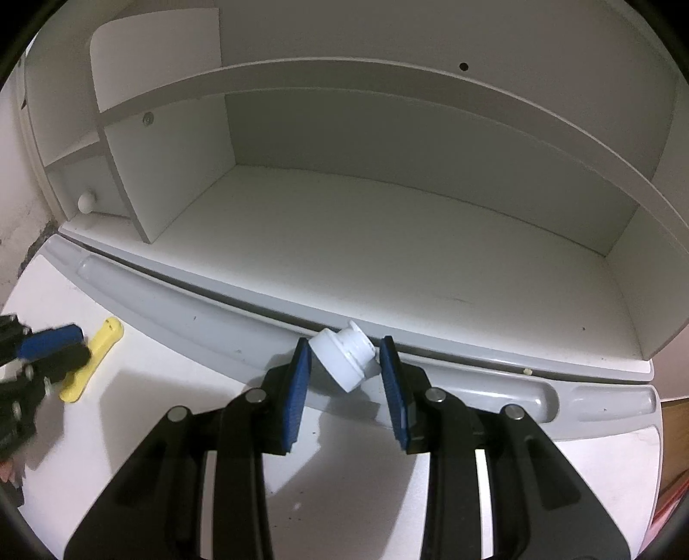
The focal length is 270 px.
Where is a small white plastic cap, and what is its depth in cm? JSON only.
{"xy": [345, 358], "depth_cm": 10.8}
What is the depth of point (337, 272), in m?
0.162
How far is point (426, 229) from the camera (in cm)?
19.2
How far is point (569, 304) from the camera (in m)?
0.150
